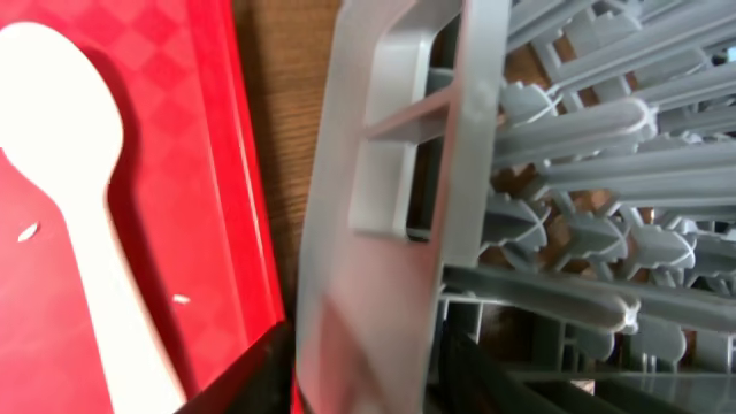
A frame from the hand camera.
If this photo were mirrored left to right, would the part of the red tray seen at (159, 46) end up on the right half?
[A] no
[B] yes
B
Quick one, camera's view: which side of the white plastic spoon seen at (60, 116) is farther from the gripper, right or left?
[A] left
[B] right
A
